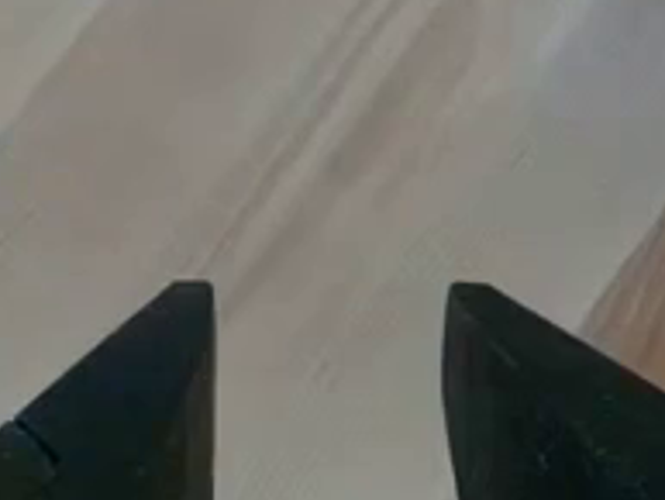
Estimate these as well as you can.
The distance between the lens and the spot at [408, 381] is 26.8 cm.
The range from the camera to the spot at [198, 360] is 8.8 cm.
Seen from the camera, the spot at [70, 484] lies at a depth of 6.6 cm.
